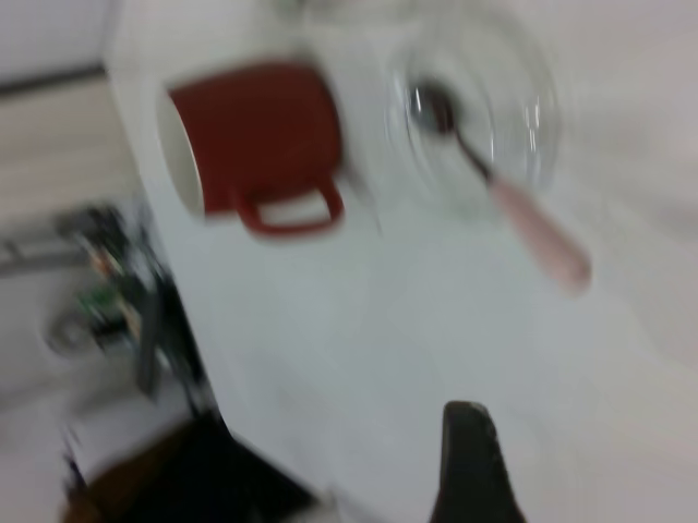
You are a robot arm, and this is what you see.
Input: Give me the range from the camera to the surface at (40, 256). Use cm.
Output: The camera is 202.3 cm from the surface at (40, 256).
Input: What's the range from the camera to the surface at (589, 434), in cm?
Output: 28.5 cm or so.
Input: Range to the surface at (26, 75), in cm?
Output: The surface at (26, 75) sits about 94.7 cm away.
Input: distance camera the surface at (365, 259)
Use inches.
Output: About 16.3 in from the camera.
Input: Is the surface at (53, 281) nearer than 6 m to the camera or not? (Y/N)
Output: Y
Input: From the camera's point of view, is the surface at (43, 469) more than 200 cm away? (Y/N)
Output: Y
